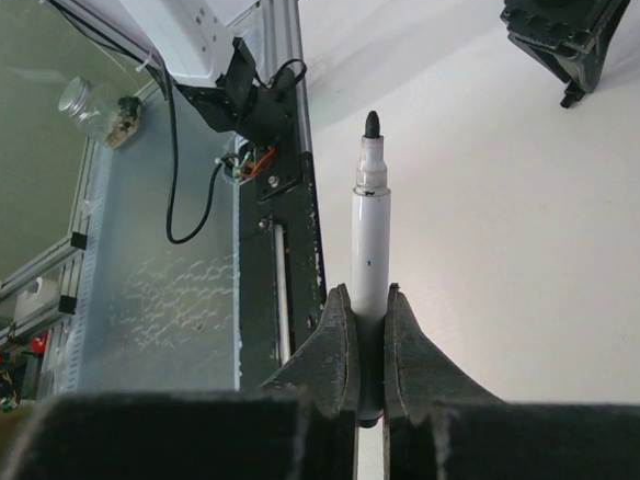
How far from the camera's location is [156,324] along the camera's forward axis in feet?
2.171

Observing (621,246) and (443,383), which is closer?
(443,383)

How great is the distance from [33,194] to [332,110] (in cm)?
147.4

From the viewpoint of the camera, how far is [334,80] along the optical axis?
0.611 meters

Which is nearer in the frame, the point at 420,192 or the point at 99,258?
the point at 420,192

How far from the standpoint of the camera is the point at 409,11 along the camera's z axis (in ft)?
1.853

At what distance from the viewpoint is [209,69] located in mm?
506

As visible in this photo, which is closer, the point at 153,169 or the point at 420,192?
the point at 420,192

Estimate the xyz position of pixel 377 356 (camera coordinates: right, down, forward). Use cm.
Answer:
(1.1, 2.3, 9.2)

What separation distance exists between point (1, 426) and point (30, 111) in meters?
1.066

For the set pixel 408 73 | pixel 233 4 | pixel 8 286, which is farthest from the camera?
pixel 8 286

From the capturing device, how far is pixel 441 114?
0.479 meters

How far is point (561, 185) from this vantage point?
0.369 meters

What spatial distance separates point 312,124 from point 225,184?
0.156m

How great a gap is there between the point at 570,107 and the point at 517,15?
0.335 ft

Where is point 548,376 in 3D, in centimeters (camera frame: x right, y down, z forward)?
(16.7, 10.0, 32.7)

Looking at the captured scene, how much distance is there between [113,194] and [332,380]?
35.35 inches

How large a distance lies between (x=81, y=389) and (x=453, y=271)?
589 mm

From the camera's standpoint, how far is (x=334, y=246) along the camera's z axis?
50.9cm

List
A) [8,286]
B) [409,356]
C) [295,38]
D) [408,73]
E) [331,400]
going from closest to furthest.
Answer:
1. [331,400]
2. [409,356]
3. [408,73]
4. [295,38]
5. [8,286]

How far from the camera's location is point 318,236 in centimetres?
53.1

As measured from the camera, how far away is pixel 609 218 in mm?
335

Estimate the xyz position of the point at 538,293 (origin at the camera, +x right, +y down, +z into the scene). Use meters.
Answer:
(0.171, 0.042, 0.352)
